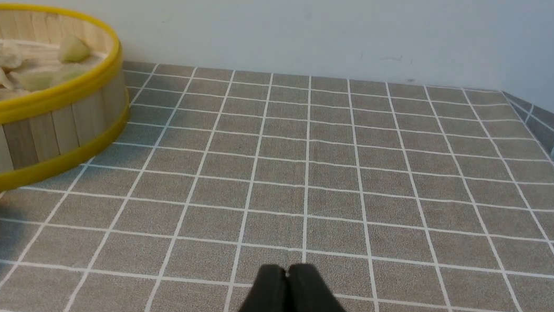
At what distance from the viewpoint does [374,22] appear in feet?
1.62

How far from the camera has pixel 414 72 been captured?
1.728 feet

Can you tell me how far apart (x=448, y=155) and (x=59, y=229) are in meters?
0.31

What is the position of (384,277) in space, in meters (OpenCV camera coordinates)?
(0.064, 0.073, 0.285)

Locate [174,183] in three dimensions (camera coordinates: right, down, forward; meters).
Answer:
(-0.075, 0.020, 0.346)

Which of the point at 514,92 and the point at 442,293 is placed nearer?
the point at 442,293

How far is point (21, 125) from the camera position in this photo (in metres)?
0.31

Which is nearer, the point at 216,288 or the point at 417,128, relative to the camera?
the point at 216,288

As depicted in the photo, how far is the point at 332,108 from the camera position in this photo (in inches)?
18.38

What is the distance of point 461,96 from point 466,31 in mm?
65

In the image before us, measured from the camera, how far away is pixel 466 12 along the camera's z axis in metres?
0.49

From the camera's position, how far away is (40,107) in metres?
0.31

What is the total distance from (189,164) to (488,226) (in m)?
0.22

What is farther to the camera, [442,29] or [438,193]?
[442,29]

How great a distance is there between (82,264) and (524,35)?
470mm

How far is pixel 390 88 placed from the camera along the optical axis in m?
0.52

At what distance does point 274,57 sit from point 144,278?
1.028 feet

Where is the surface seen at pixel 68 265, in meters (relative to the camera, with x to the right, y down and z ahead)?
(-0.122, 0.064, 0.273)

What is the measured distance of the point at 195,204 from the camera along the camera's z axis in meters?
0.33

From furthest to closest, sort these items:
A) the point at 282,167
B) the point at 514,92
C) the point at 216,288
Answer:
the point at 514,92 → the point at 282,167 → the point at 216,288

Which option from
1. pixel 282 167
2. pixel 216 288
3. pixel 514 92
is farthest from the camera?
pixel 514 92

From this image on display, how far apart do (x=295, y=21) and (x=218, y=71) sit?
9.8 cm

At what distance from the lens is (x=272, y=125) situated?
16.94 inches
